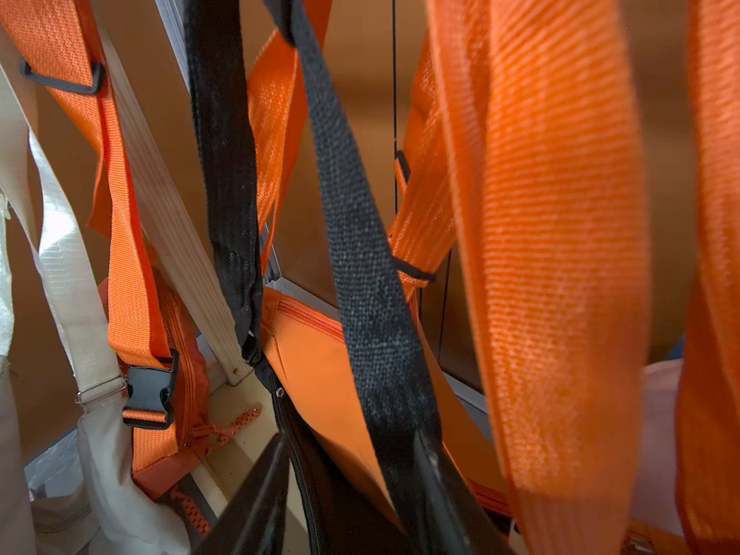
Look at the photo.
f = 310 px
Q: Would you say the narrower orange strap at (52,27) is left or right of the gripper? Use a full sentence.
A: Compared with the jaws, the narrower orange strap at (52,27) is off to the left.
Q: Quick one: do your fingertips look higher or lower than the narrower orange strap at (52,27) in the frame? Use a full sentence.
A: The fingertips are lower in the frame.
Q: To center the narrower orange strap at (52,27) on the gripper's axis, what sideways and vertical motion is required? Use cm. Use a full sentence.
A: The in-plane displacement from the gripper axis to the narrower orange strap at (52,27) amounts to 16.4 cm left and 12.2 cm up.
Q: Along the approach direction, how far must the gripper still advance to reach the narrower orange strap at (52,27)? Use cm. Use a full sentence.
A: In the gripper's forward direction, the gap from the tips to the narrower orange strap at (52,27) measures 14.0 cm.
